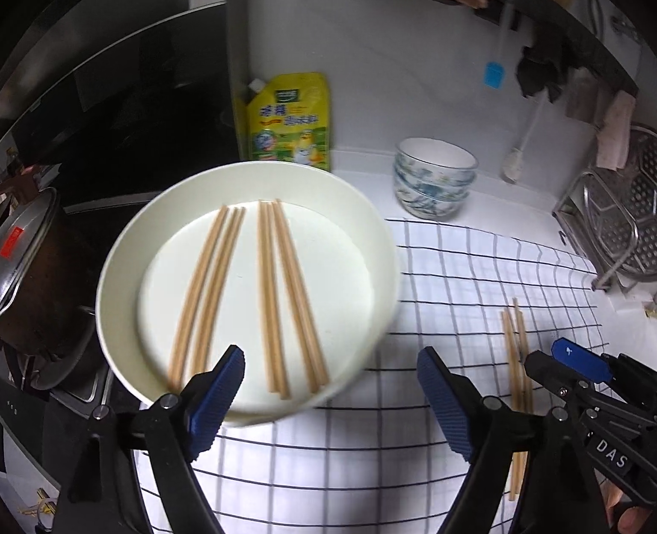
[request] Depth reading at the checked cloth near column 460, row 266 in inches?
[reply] 12.6 inches
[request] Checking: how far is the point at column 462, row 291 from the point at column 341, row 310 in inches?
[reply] 6.4 inches
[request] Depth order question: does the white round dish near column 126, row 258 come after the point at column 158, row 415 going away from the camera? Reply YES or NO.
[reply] YES
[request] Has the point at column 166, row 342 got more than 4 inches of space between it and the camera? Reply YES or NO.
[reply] YES
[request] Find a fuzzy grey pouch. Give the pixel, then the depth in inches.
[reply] There isn't a fuzzy grey pouch in this view.
